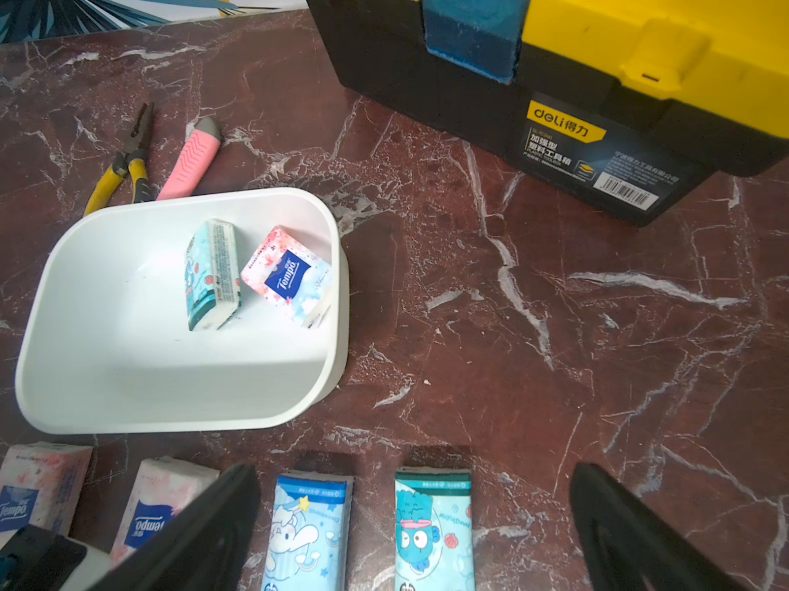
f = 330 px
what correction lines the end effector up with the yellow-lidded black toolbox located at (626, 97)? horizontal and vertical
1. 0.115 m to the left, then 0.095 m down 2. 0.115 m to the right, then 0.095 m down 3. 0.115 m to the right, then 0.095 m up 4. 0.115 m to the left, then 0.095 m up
3
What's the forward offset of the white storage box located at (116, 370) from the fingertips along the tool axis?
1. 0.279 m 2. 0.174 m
2
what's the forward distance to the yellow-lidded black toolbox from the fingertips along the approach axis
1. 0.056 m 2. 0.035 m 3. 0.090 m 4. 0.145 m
4
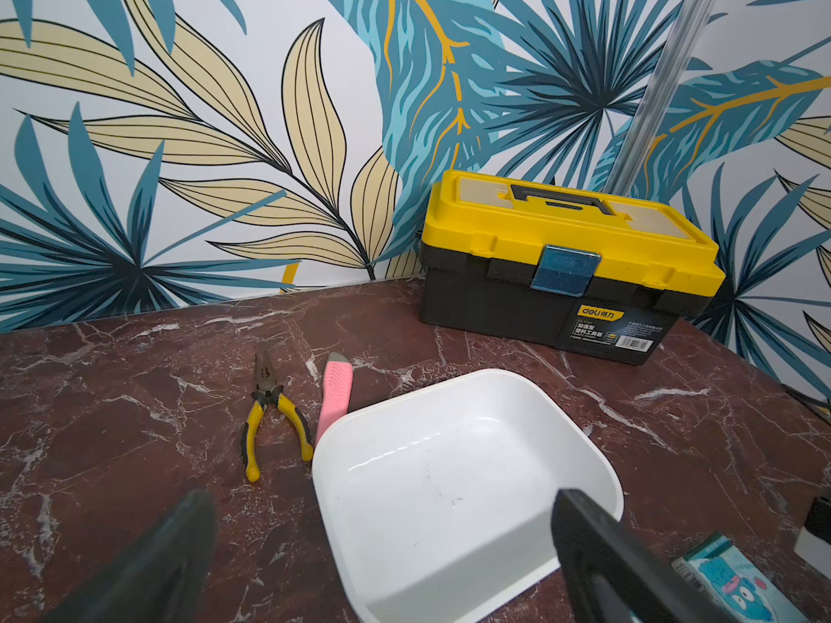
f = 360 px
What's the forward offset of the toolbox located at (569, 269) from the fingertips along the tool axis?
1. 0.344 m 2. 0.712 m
1
